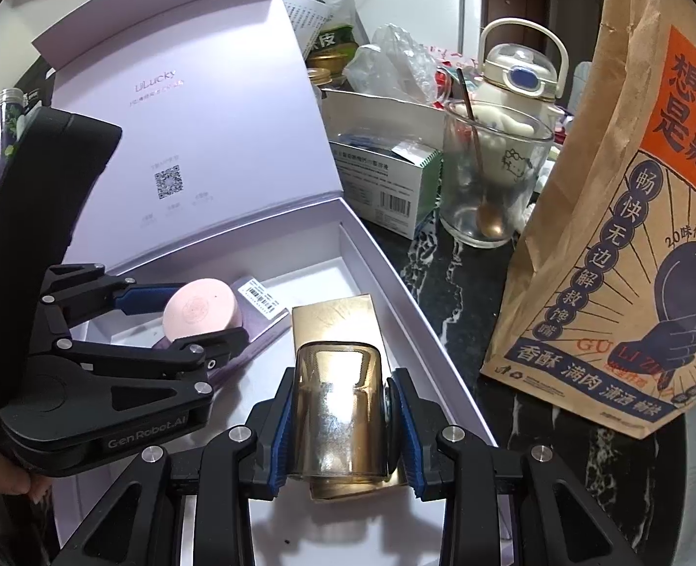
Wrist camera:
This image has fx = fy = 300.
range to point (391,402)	10.3 centimeters
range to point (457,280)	22.1 centimeters
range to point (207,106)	16.6 centimeters
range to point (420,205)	22.5 centimeters
